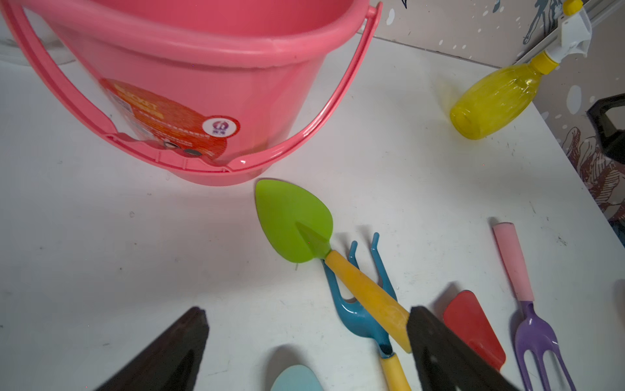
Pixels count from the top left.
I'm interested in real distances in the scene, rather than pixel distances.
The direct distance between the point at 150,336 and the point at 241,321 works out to 7 cm.
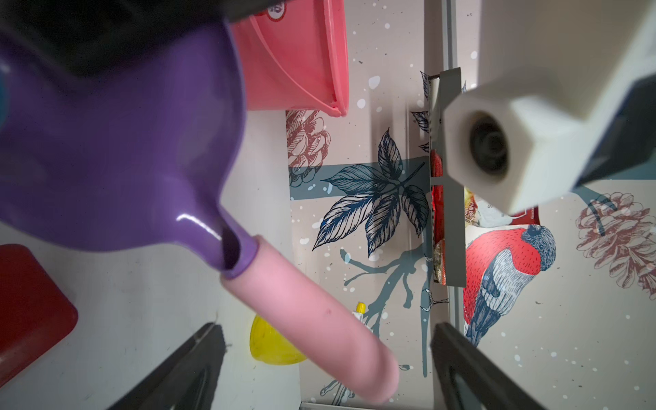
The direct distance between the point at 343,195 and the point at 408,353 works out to 45 cm.
